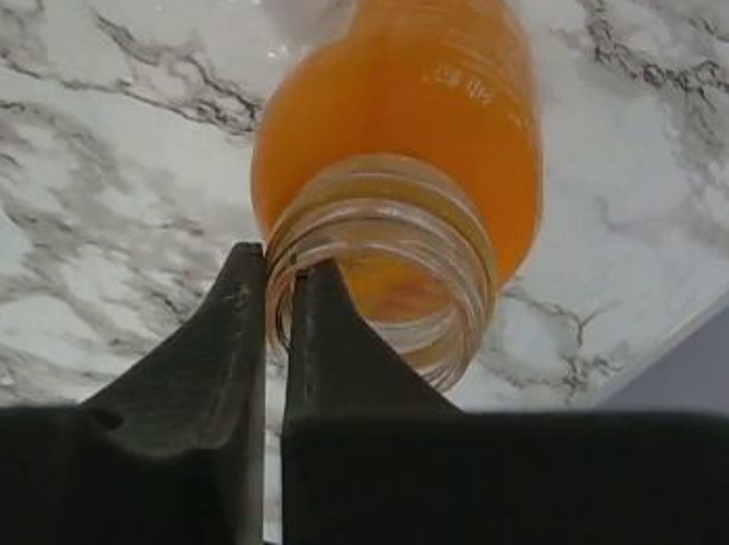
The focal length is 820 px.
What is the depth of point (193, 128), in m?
0.252
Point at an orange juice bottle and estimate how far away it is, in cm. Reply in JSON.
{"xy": [395, 168], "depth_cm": 15.1}
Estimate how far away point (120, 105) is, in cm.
24.5
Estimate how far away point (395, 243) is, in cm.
14.1
